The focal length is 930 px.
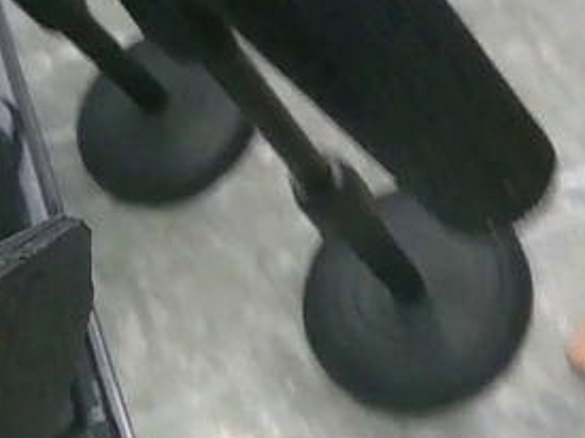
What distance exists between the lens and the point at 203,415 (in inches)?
18.26

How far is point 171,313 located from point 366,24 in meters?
0.327

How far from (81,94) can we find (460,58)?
397 mm

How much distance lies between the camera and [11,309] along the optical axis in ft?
0.414

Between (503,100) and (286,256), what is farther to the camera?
(286,256)

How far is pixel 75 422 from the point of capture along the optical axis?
19.13 inches

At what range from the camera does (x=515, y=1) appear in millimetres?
482

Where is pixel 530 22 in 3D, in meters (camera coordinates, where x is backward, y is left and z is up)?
(-0.474, -0.127, 0.105)

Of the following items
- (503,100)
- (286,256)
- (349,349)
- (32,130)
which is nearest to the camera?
(503,100)

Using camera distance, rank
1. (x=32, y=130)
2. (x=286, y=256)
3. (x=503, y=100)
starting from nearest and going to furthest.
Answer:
(x=503, y=100), (x=286, y=256), (x=32, y=130)

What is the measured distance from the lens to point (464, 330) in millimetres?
416

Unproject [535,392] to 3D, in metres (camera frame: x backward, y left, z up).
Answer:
(-0.410, -0.108, -0.077)

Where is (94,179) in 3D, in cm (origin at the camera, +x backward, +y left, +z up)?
(-53.2, 10.9, 2.3)

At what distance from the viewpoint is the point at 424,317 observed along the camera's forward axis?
1.390 ft

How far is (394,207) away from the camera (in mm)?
448

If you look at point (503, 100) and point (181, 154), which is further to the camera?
point (181, 154)

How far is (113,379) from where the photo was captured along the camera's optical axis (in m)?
0.488

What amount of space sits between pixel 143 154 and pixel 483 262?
0.655 feet

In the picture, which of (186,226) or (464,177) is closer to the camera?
(464,177)

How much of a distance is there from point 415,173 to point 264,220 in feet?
0.886

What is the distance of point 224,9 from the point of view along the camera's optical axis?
17.9cm

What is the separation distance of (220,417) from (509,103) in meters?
0.283
